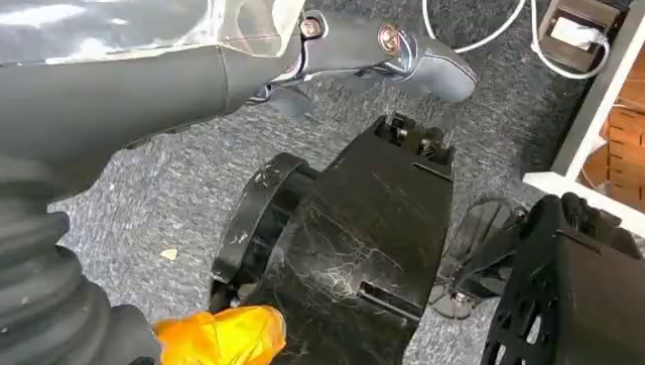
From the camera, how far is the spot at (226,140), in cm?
~81.1 cm
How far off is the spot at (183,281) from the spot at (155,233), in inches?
~4.2 in
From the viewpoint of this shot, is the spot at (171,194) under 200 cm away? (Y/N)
Y
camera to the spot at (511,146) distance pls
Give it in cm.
~69.5 cm
